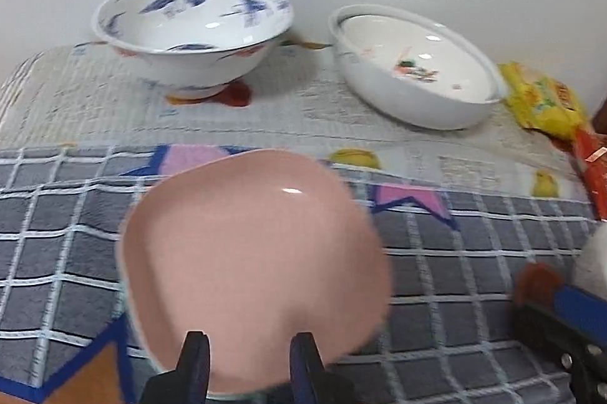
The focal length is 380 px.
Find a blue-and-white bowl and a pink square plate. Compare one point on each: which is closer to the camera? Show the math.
Blue-and-white bowl: at (193, 32), depth ≈ 37.0 cm
Pink square plate: at (255, 261), depth ≈ 24.6 cm
Comparison: 24.6 < 37.0
Closer to the camera: pink square plate
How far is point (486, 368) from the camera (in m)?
0.225
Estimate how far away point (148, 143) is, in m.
0.306
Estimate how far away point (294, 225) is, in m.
0.253
